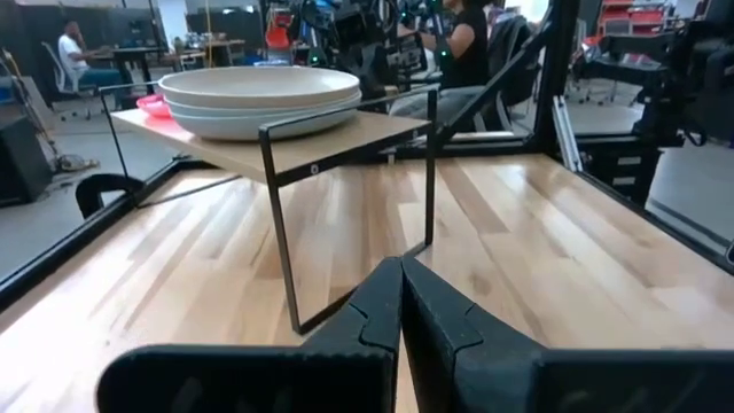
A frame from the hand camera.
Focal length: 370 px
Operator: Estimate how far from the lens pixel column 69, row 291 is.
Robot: I'd estimate 39.0 centimeters.
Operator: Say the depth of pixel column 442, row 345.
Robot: It's about 6.5 centimeters away.
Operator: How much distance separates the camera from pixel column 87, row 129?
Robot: 447.5 centimeters, roughly.
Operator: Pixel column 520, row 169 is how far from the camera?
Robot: Pixel column 520, row 169 sits about 67.3 centimeters away.
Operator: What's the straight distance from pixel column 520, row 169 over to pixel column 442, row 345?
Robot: 66.9 centimeters
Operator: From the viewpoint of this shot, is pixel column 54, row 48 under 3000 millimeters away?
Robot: no
